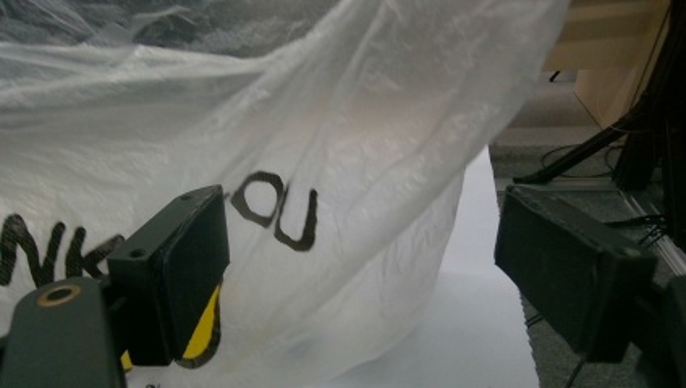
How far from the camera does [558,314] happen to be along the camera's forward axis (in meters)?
0.08

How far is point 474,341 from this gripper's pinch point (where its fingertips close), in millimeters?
176

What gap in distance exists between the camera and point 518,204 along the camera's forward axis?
0.293 feet

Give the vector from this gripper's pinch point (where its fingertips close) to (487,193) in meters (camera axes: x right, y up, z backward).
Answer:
(0.139, 0.007, -0.246)

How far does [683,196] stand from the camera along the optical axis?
3.435ft

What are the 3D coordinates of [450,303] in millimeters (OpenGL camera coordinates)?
(81, -83, -264)

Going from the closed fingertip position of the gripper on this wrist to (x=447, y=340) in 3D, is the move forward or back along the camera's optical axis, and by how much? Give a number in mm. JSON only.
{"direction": "forward", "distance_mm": 130}

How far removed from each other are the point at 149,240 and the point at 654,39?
1855 millimetres

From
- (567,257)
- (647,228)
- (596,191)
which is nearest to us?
(567,257)

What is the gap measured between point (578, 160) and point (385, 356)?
1.36 m

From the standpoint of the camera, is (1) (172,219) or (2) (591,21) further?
(2) (591,21)

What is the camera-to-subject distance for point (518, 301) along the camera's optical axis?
0.841 ft

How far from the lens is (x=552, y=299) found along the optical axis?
8.0cm

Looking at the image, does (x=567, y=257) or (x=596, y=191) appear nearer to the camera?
(x=567, y=257)

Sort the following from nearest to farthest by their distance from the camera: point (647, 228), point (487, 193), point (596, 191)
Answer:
point (487, 193) < point (647, 228) < point (596, 191)

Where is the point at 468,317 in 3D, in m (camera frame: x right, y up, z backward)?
(0.091, -0.090, -0.252)

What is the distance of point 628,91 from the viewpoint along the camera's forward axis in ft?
4.70

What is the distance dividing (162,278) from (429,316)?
22.8cm

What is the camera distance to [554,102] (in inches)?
74.36

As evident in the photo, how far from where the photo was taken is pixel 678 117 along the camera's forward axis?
1.06 m

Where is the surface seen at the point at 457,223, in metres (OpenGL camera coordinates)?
(0.107, -0.029, -0.330)

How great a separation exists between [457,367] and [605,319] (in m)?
0.18

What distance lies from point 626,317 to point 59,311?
10.3 centimetres

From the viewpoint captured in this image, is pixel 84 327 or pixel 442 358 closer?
pixel 84 327

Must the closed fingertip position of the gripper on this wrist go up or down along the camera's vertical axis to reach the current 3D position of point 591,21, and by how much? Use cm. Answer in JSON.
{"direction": "up", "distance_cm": 67.1}

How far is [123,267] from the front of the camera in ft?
0.21

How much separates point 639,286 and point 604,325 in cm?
1.0
